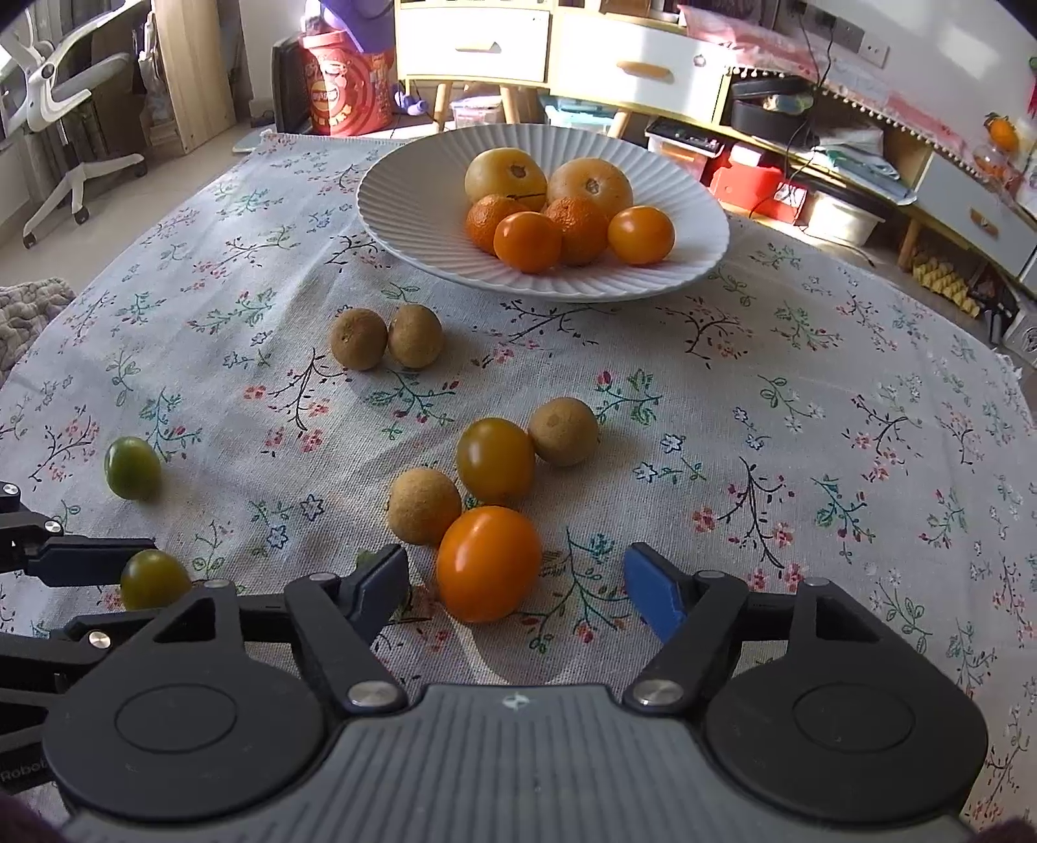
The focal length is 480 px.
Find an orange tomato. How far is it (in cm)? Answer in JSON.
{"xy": [489, 563], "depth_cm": 13.6}
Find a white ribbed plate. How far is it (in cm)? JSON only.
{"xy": [402, 194], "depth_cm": 24.3}
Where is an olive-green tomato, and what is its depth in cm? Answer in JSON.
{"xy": [494, 457], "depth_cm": 16.1}
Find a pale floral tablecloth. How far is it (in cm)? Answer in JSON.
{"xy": [810, 415], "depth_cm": 20.4}
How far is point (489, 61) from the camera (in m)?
0.845
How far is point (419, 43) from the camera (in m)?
0.827
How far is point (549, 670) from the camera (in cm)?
13.5
